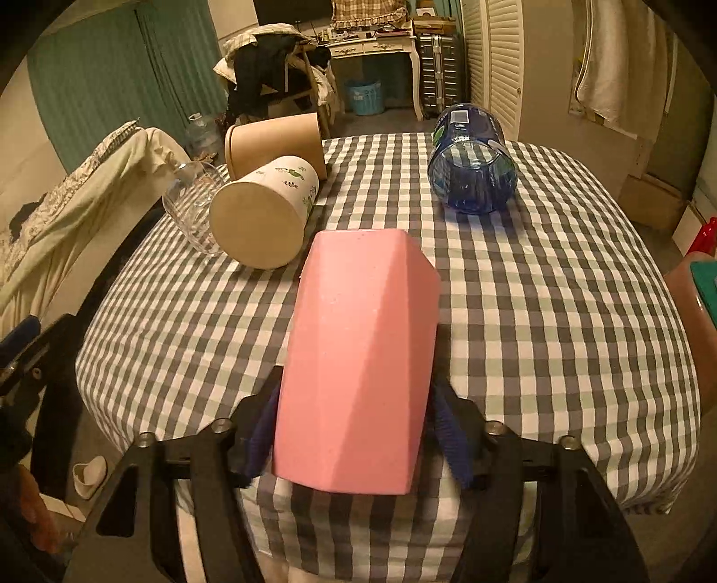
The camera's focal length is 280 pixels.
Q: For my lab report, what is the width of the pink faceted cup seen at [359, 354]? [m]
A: 0.052
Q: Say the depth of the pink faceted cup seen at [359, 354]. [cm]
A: 8.4
